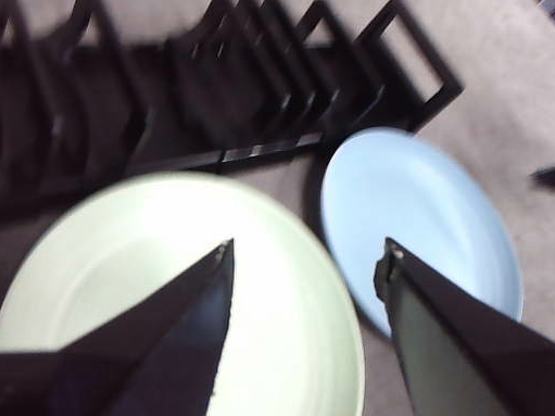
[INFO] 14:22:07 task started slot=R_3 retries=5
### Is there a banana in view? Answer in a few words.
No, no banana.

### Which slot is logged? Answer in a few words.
Slot R_3.

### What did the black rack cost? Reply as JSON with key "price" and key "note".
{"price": null, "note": "can't tell from the photo"}

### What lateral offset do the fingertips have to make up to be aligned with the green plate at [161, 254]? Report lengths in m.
0.093 left

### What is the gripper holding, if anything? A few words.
Nothing clearly held; jaws are open.

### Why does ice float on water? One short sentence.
Ice floats because it is less dense than liquid water.

